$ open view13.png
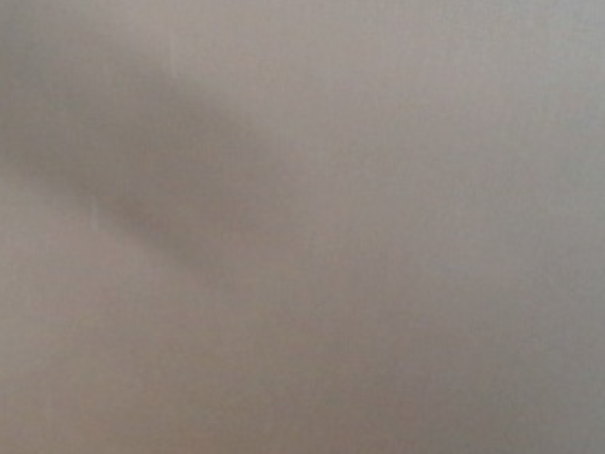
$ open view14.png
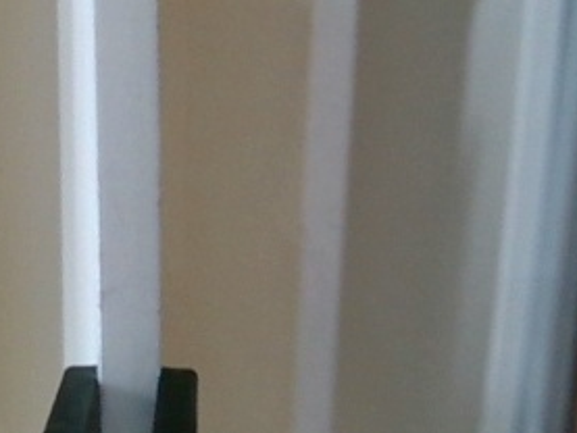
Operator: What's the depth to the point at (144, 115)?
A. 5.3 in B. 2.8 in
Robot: A
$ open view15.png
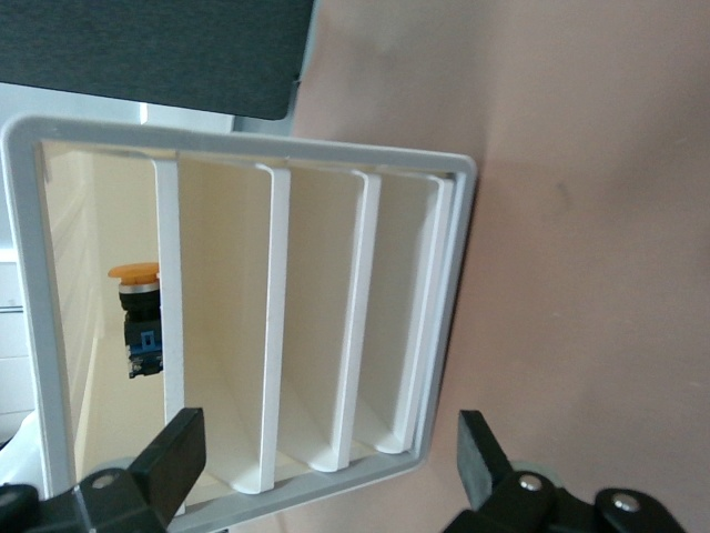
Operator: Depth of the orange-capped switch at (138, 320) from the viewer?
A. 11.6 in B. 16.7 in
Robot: A
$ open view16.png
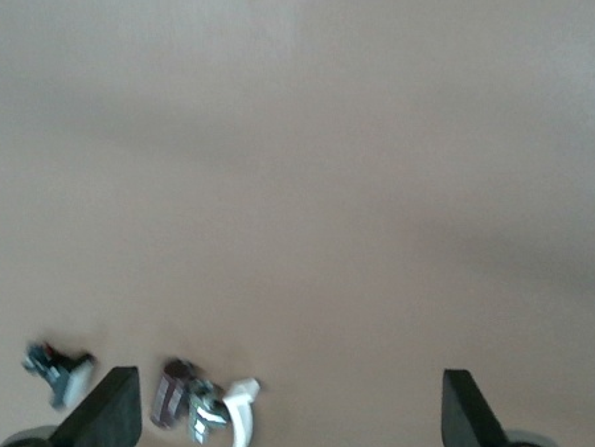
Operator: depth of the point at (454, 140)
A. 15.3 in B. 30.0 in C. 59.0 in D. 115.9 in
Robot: A
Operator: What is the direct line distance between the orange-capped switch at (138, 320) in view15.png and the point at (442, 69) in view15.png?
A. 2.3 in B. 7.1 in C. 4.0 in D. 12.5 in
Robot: D
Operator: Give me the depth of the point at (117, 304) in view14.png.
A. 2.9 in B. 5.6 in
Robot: B
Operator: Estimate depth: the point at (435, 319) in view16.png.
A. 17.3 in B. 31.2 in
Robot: A
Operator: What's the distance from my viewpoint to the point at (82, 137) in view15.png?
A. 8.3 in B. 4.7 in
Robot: A
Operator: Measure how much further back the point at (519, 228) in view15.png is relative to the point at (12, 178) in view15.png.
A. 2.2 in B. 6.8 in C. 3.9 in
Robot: C
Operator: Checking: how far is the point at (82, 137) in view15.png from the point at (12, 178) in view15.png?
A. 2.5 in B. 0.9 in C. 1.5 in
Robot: C
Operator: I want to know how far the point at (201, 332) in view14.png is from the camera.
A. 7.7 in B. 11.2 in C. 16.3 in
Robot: B
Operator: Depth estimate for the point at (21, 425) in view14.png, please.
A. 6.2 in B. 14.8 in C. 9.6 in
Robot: B
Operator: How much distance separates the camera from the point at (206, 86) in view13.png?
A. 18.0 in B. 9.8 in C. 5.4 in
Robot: B
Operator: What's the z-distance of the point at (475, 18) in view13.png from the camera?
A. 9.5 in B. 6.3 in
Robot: A
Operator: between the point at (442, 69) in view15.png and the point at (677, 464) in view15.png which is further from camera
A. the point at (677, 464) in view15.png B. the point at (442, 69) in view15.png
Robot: B
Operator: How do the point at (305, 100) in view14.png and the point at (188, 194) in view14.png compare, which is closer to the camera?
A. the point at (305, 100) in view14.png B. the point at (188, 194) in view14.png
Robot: A
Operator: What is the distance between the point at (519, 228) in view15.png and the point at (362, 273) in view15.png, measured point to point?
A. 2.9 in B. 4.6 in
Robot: B
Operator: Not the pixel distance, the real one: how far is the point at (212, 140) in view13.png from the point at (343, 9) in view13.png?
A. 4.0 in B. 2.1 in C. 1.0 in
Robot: B
